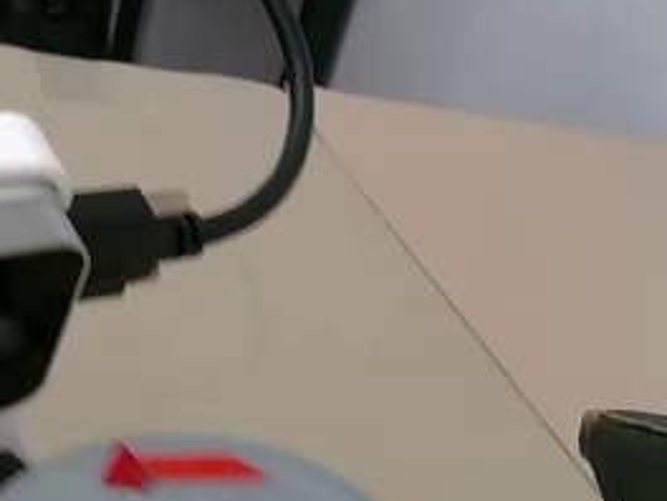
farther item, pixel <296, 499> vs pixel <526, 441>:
Pixel <526, 441>
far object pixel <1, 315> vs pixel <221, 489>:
Pixel <1, 315>
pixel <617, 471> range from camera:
0.10 metres
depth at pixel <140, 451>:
0.10 metres
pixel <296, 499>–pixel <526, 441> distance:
0.37 metres
